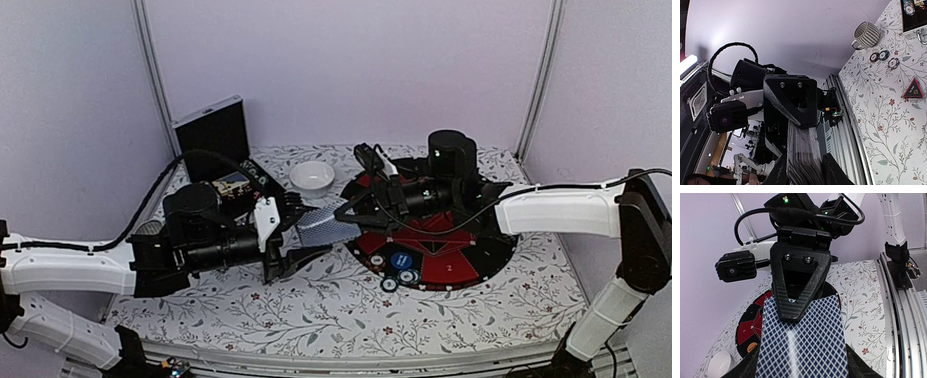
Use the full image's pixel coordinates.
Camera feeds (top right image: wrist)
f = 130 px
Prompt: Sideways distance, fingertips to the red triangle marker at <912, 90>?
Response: right: 26.3 centimeters

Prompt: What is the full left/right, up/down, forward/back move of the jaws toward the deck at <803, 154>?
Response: left: 0.2 centimeters, up: 1.7 centimeters, back: 0.9 centimeters

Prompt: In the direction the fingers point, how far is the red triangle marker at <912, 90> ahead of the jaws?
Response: 16.0 centimeters

